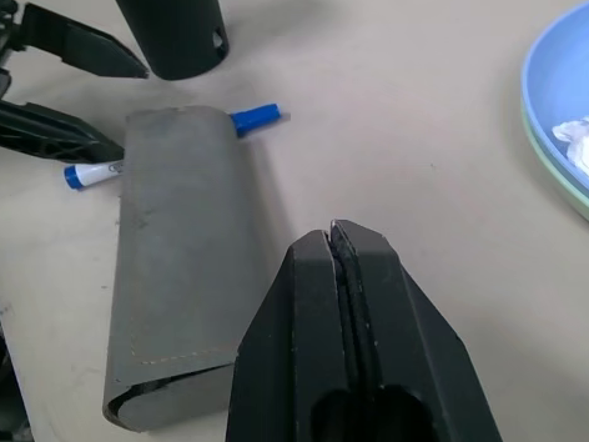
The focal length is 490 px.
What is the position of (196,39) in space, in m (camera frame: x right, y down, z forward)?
(-0.065, -0.121, 0.325)

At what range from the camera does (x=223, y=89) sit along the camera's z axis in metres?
0.322

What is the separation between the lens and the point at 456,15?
0.319 m

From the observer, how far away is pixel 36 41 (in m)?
0.300

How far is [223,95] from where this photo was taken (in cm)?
31.8

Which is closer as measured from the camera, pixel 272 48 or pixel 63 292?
pixel 63 292

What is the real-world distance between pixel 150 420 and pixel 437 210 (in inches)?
5.67

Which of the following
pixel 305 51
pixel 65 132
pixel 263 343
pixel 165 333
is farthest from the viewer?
pixel 305 51

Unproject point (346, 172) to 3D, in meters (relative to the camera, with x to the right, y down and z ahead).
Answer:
(0.026, -0.024, 0.247)

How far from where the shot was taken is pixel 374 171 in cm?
24.3

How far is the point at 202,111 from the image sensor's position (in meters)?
0.273

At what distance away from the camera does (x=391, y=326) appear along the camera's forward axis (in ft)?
0.216

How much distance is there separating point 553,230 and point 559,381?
63 mm

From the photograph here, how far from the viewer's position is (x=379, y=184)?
0.237 metres

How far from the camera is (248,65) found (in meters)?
0.336

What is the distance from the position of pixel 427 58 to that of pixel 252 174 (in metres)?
0.129

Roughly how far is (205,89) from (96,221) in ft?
0.383

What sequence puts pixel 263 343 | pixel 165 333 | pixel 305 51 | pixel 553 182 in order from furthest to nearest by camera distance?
pixel 305 51
pixel 553 182
pixel 165 333
pixel 263 343

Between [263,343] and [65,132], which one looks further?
[65,132]

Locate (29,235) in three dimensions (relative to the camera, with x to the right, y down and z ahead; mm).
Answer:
(-150, 8, 275)

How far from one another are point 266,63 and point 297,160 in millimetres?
105

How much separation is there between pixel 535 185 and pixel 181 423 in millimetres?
175

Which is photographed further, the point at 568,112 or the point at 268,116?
the point at 268,116
